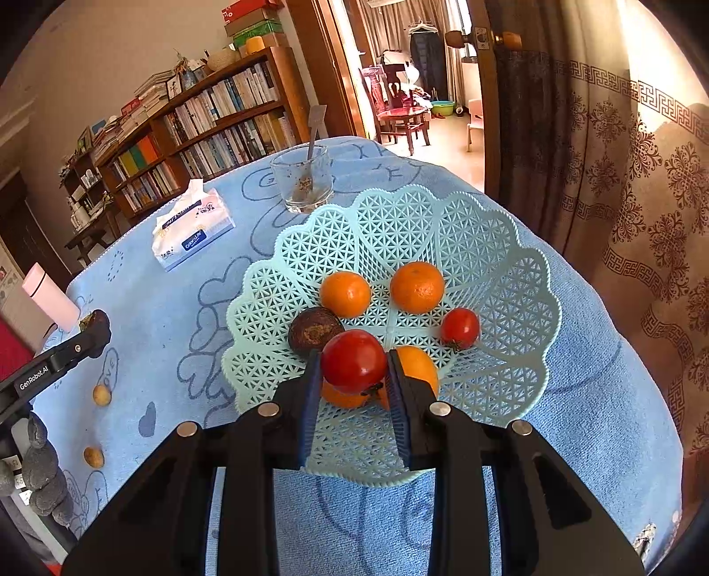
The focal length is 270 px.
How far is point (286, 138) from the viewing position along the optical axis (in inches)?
43.44

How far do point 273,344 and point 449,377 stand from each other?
0.127 meters

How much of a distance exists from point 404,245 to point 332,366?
0.491 feet

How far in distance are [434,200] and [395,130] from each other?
280.2cm

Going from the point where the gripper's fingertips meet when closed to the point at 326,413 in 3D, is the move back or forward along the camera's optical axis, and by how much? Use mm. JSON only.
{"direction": "forward", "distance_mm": 31}

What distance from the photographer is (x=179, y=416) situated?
18.7 cm

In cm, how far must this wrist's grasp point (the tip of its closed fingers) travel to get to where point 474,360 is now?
8.6

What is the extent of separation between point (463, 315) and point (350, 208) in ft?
0.435

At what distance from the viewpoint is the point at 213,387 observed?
0.659ft

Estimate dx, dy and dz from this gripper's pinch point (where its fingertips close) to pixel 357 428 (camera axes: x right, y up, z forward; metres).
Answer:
(0.002, -0.046, 0.018)

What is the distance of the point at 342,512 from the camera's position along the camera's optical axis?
124 millimetres

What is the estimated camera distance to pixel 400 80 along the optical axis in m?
2.233

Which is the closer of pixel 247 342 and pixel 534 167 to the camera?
pixel 247 342

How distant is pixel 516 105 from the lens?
625mm

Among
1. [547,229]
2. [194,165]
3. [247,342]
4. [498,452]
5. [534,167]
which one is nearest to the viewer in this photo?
[498,452]

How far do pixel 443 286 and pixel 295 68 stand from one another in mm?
1317

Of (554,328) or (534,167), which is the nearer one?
(554,328)

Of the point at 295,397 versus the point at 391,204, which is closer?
the point at 295,397

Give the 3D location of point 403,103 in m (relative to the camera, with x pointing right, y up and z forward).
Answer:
(0.578, 2.053, 2.447)

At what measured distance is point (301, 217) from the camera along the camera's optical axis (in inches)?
13.08

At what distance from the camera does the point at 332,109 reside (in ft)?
3.716

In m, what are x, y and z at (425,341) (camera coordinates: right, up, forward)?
(0.052, -0.036, 0.186)

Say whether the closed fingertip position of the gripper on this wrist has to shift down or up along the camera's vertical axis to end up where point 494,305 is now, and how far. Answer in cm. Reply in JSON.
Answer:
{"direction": "up", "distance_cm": 2.6}

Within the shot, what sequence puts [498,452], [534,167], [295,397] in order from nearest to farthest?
[498,452] < [295,397] < [534,167]

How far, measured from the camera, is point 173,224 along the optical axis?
12.79 inches

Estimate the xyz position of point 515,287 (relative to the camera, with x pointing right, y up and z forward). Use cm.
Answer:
(10.9, 0.2, 15.7)

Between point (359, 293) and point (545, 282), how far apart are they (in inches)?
4.96
